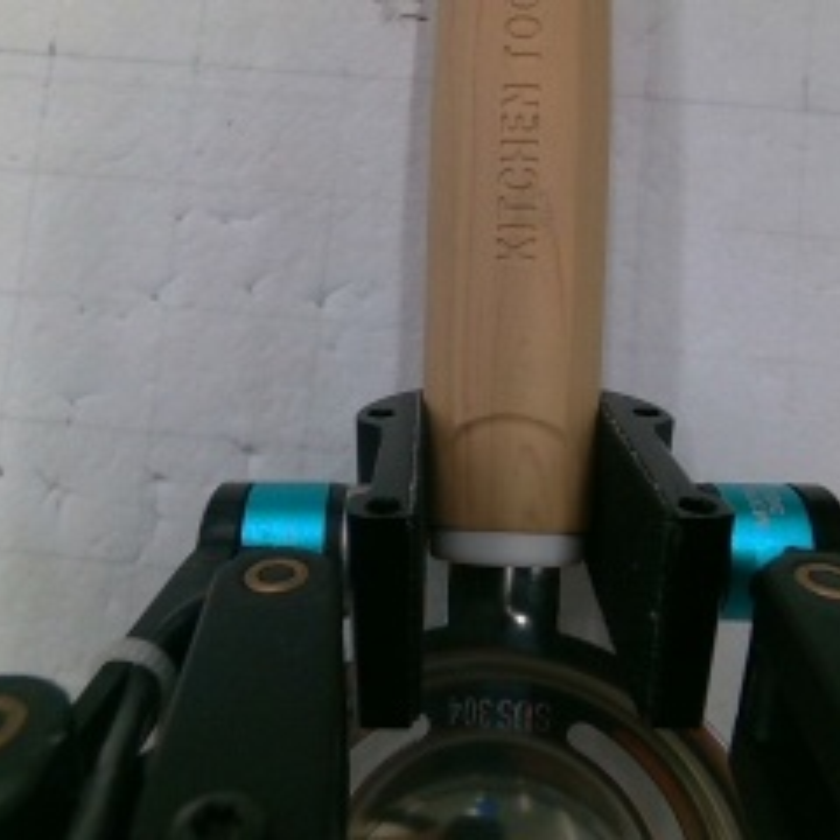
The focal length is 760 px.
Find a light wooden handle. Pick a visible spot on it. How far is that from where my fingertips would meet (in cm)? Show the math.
Where the fingertips would meet: at (499, 470), depth ≈ 11.4 cm
Light wooden handle: at (519, 169), depth ≈ 8.5 cm
Forward = object depth − fingertip depth = 8.5 − 11.4 = -2.9 cm
Right of the fingertips ≈ 0.0 cm
Down from the fingertips ≈ -3.6 cm
Straight-line distance = √(forward² + right² + down²) = √((-2.9)² + 0.0² + (-3.6)²) = 4.6 cm
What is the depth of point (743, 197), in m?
0.116
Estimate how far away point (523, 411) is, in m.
0.082
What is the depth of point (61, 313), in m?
0.118
